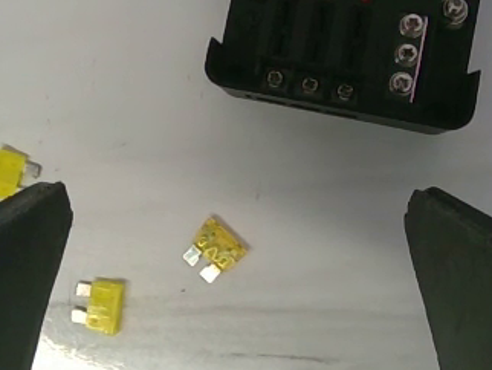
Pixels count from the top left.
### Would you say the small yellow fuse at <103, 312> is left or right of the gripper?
My answer: left.

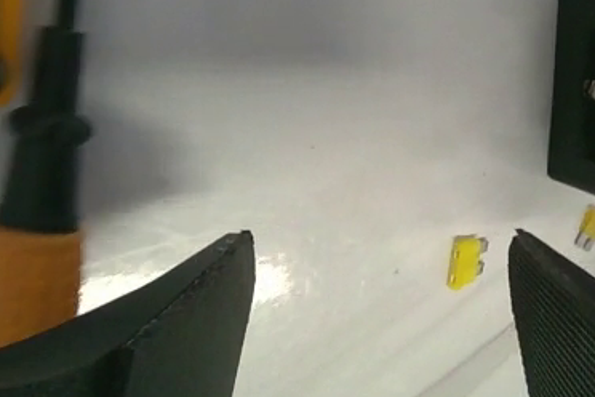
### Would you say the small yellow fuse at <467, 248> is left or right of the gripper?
My answer: right.

